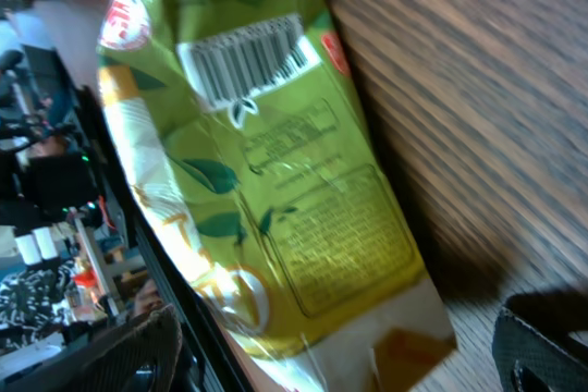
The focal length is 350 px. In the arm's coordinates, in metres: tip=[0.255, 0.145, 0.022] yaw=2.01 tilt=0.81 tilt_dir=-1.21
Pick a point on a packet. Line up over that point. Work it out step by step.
Packet: pixel (284, 186)
Going straight down, the gripper lands at: (334, 324)
Error right in the image: about -0.017 m
Error up in the image: about 0.035 m
Image right, in the arm's axes = (cos(yaw), sin(yaw)) = (cos(2.01), sin(2.01)) = (-0.425, 0.905)
Image up, in the arm's axes = (-sin(yaw), cos(yaw)) = (-0.905, -0.425)
Move = error right * image right + error up * image up = -0.017 * (-0.425, 0.905) + 0.035 * (-0.905, -0.425) = (-0.024, -0.030) m
New position = tip + move = (0.255, 0.145) + (-0.024, -0.030) = (0.231, 0.115) m
Length of the move = sqrt((-0.024)^2 + (-0.030)^2) = 0.038 m
Lined up already (within 0.02 m)? 0.038 >= 0.02, so no
